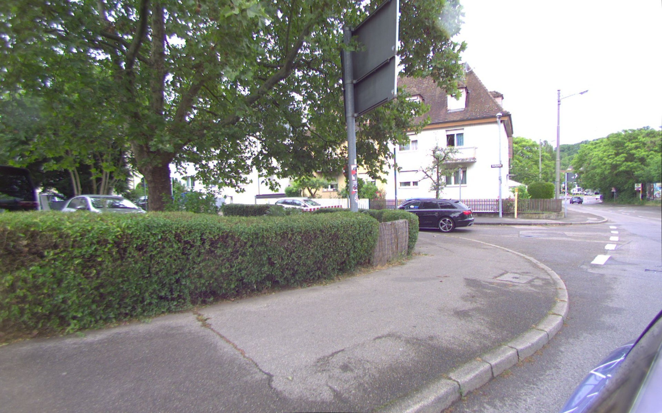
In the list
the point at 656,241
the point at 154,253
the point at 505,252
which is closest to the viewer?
the point at 154,253

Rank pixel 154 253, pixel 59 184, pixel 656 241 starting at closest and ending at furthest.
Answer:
1. pixel 154 253
2. pixel 656 241
3. pixel 59 184

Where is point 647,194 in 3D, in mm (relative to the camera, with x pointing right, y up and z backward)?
(52596, 1337, -56107)

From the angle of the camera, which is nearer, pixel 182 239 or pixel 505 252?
pixel 182 239

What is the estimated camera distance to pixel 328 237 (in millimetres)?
5230

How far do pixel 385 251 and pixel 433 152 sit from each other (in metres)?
21.6

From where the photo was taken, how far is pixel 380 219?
274 inches

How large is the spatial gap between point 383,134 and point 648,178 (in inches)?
2715

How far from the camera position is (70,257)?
3208mm

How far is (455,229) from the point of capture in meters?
15.8

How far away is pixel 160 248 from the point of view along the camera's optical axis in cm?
379

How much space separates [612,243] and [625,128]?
67837 mm

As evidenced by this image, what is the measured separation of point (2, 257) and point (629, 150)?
248 ft

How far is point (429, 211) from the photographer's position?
15.5 metres

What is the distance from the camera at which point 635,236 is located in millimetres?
13212

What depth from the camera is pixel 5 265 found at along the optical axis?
9.85ft

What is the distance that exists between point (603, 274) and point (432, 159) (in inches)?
814

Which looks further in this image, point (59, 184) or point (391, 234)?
point (59, 184)

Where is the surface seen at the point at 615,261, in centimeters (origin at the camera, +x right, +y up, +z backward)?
(695, -137, -823)

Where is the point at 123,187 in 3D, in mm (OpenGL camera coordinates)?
(-12717, 905, -21496)

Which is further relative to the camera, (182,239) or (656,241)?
(656,241)

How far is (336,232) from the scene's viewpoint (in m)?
5.39

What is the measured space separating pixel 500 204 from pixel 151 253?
21763 mm
